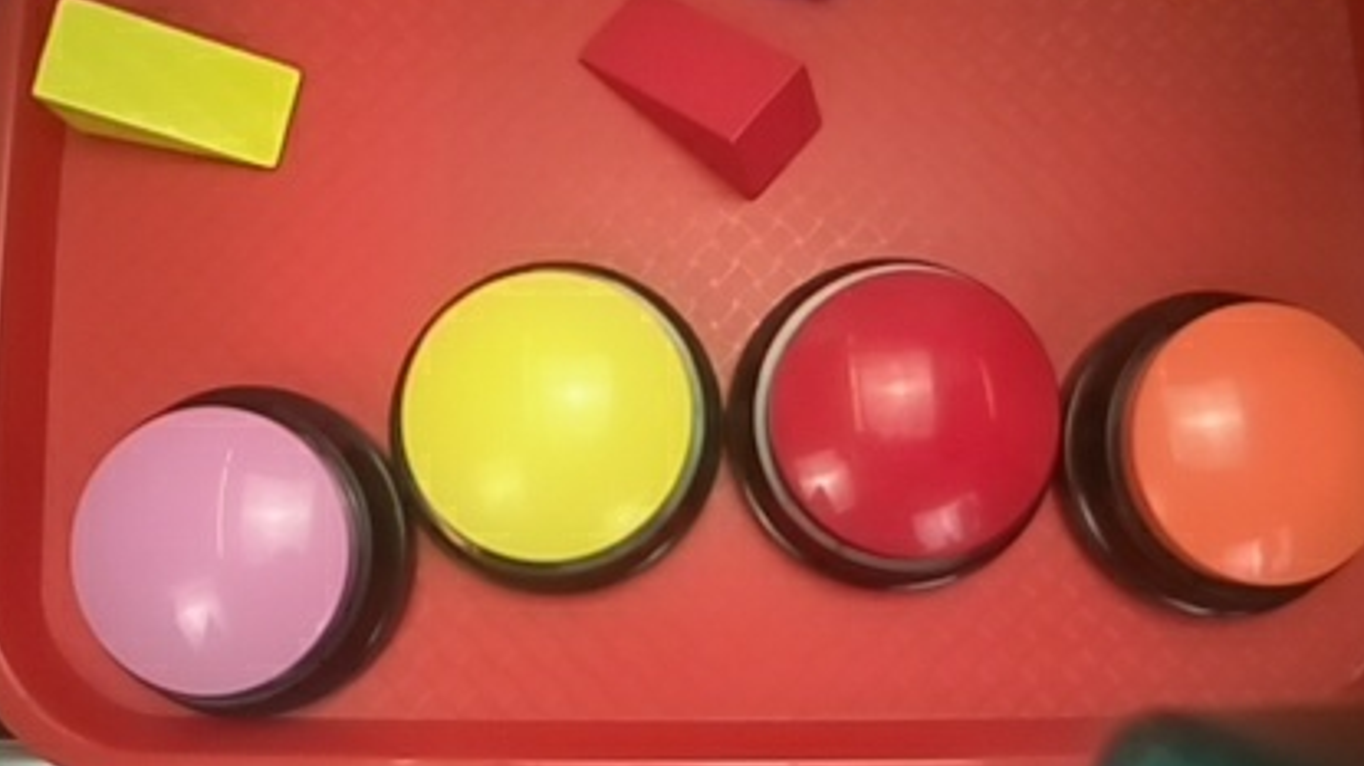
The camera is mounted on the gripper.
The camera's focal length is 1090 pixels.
To slide the wedge until it touches the button at x=553, y=419, which way, right or left, must the wedge be pushed as seen in the image?
Answer:
right
In a horizontally flipped, selfie-style version of this photo, is the wedge on the left or right?
Answer:
right
In a top-to-bottom list of what's in the photo, would the button at x=553, y=419 be placed ahead of the wedge?
Answer:
no
If the robot collected items in top-down order as shown in the photo, which of the wedge or the button at x=553, y=419 would be collected earlier?
Answer:
the wedge
